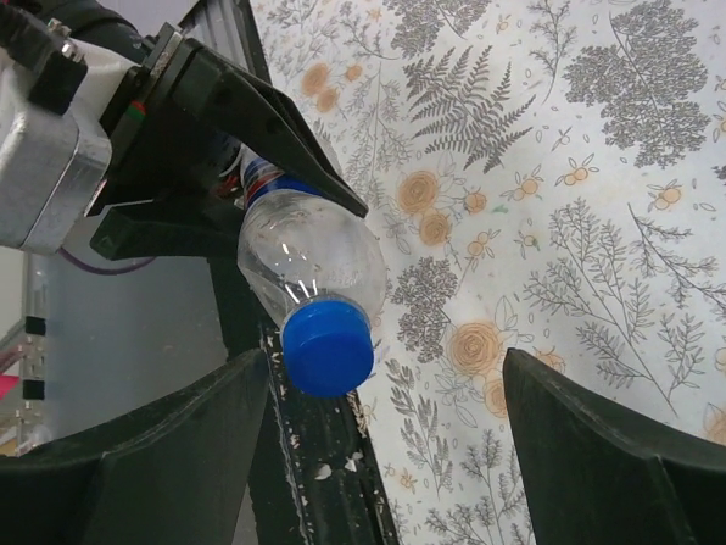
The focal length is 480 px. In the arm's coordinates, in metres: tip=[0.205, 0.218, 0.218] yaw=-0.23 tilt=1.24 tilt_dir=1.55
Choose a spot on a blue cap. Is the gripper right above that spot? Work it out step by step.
Blue cap: pixel (325, 335)
Spot straight below the gripper: (550, 409)
Offset right in the picture ≈ -0.017 m
Offset up in the picture ≈ 0.008 m
Picture right, in the arm's axes = (cos(yaw), sin(yaw)) = (cos(-0.23), sin(-0.23)) = (0.974, -0.228)
Picture up, in the arm's axes = (-sin(yaw), cos(yaw)) = (0.228, 0.974)
Move = offset right × picture right + offset up × picture up = -0.017 × (0.974, -0.228) + 0.008 × (0.228, 0.974) = (-0.015, 0.012) m
Goal = tip + move = (0.205, 0.218) + (-0.015, 0.012) = (0.190, 0.230) m
Length of the move = √((-0.015)² + 0.012²) = 0.019 m
Lined up (within 0.02 m)? 0.019 < 0.02, so yes
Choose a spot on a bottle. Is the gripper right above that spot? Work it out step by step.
Bottle: pixel (310, 256)
Spot straight below the gripper: (550, 409)
Offset right in the picture ≈ -0.035 m
Offset up in the picture ≈ 0.042 m
Picture right, in the arm's axes = (cos(yaw), sin(yaw)) = (cos(-0.23), sin(-0.23)) = (0.974, -0.228)
Picture up, in the arm's axes = (-sin(yaw), cos(yaw)) = (0.228, 0.974)
Move = offset right × picture right + offset up × picture up = -0.035 × (0.974, -0.228) + 0.042 × (0.228, 0.974) = (-0.025, 0.049) m
Goal = tip + move = (0.205, 0.218) + (-0.025, 0.049) = (0.180, 0.267) m
Length of the move = √((-0.025)² + 0.049²) = 0.055 m
Lined up (within 0.02 m)? 0.055 ≥ 0.02, so no
